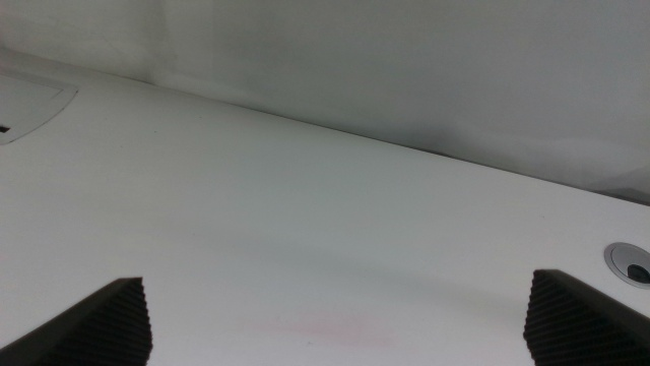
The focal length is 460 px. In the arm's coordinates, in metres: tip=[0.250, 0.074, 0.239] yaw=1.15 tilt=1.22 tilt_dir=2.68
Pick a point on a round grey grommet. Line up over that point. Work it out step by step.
Round grey grommet: pixel (626, 257)
Where the gripper would land: below the image
Gap right in the image ≈ 0.311 m
Gap up in the image ≈ 0.227 m
Image right, in the arm's axes = (cos(yaw), sin(yaw)) = (cos(1.15), sin(1.15)) = (0.408, 0.913)
Image up, in the arm's axes = (-sin(yaw), cos(yaw)) = (-0.913, 0.408)
Move = gap right * image right + gap up * image up = 0.311 * (0.408, 0.913) + 0.227 * (-0.913, 0.408) = (-0.080, 0.377) m
Goal = tip + move = (0.250, 0.074) + (-0.080, 0.377) = (0.170, 0.451) m
Distance to move = sqrt((-0.080)^2 + 0.377^2) = 0.385 m
Lined up before the move (within 0.02 m)? 0.385 >= 0.02, so no
